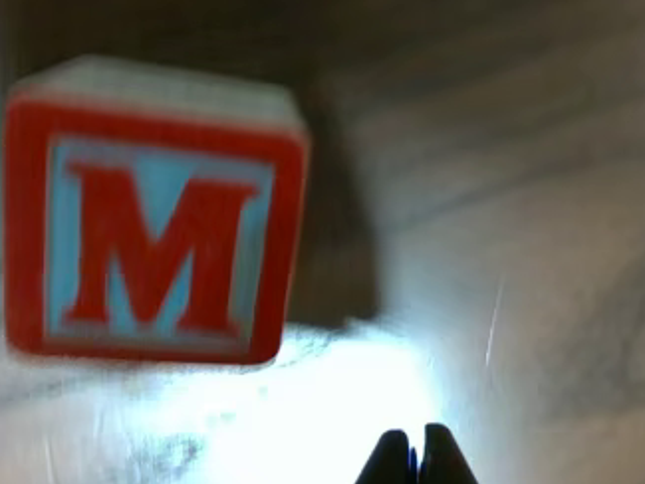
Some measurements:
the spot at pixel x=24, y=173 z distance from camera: 2.7 inches
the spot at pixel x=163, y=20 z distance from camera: 3.7 inches
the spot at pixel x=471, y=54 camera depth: 3.9 inches
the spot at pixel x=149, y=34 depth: 3.7 inches
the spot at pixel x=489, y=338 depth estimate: 4.6 inches
